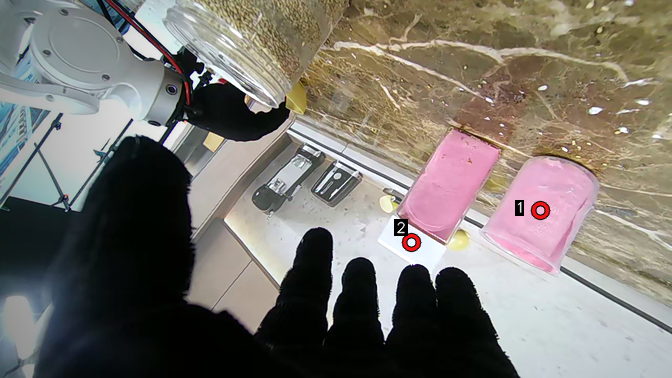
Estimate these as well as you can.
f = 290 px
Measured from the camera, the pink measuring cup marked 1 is 21 cm away.
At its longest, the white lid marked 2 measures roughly 6 cm.
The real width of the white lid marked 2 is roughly 3 cm.
